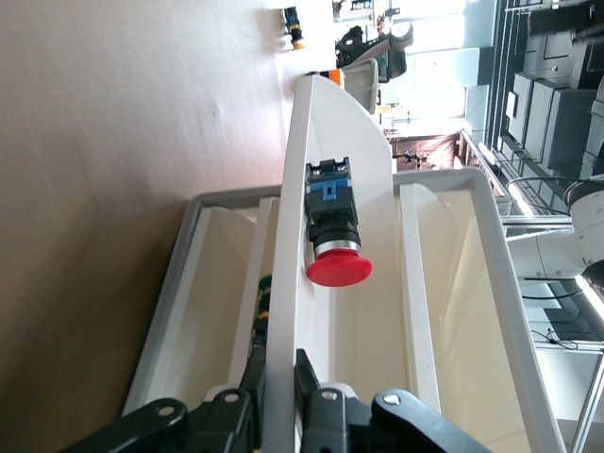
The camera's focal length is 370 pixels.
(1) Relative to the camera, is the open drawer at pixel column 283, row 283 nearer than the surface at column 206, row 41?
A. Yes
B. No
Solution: A
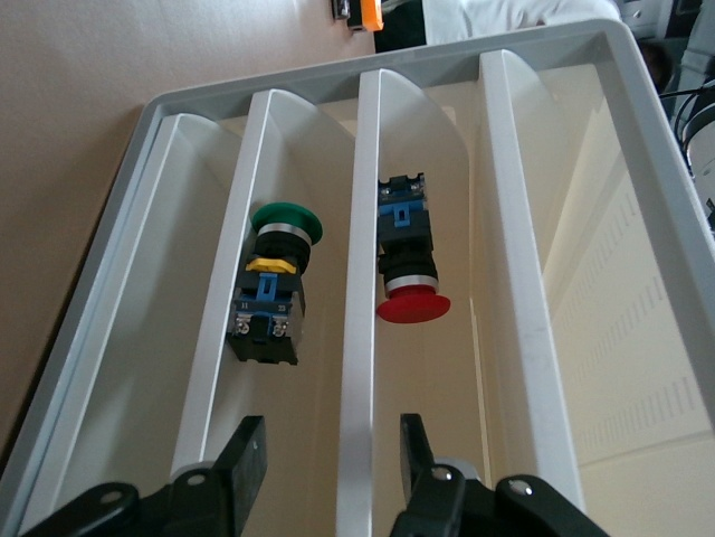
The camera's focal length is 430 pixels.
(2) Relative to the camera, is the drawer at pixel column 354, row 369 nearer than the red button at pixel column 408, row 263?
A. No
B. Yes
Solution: B
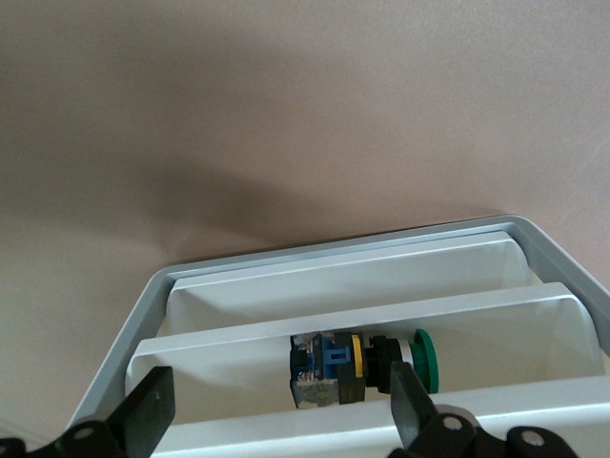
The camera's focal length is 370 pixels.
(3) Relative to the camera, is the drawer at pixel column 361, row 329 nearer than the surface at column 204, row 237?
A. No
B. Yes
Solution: B
